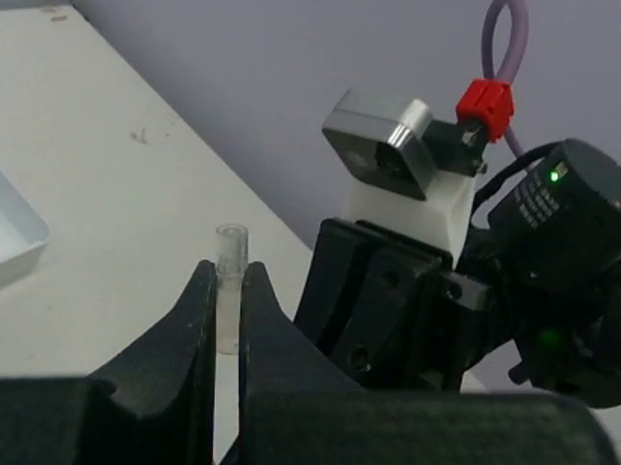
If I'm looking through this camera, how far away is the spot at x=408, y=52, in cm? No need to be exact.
Somewhere near 70 centimeters.
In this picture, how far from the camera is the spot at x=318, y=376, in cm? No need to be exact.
8 centimeters.
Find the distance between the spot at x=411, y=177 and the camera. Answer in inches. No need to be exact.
Somewhere near 9 inches.
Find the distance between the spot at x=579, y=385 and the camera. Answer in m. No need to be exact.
Roughly 0.33 meters.
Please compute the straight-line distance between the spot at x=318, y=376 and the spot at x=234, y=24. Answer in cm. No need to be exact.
77 centimeters
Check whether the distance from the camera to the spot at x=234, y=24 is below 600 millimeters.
nope
